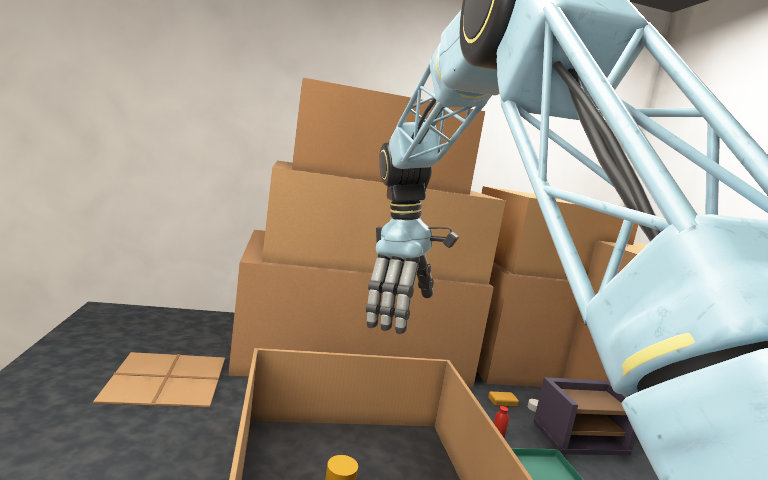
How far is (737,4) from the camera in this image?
97.29 inches

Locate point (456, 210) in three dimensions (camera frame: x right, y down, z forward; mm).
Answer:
(243, -99, 1562)

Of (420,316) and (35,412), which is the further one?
(420,316)

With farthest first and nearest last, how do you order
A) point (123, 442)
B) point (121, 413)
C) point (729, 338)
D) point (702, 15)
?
point (702, 15) → point (121, 413) → point (123, 442) → point (729, 338)

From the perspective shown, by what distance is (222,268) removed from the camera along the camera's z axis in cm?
272.4

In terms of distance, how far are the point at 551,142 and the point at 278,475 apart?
255.3 cm

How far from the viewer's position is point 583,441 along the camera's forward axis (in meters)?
1.409

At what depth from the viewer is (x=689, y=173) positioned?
2.647 m

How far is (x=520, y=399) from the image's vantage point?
1.648 meters

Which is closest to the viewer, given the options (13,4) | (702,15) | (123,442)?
(123,442)

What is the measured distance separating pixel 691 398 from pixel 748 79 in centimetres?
292.4

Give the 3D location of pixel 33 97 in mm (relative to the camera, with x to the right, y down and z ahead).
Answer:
(-1783, -725, 2368)

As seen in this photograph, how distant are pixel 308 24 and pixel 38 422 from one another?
218.1cm

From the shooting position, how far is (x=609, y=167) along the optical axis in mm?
291

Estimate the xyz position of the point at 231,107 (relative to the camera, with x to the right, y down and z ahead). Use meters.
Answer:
(-0.836, -0.726, 2.551)

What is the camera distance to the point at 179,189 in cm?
258.9

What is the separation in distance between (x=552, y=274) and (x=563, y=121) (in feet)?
5.169

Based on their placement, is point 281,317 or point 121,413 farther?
point 281,317

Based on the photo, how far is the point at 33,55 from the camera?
7.647ft

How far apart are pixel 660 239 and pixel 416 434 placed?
124.5 centimetres

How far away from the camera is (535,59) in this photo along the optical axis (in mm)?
347

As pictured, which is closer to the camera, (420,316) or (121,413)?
(121,413)

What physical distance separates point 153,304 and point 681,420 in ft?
9.573
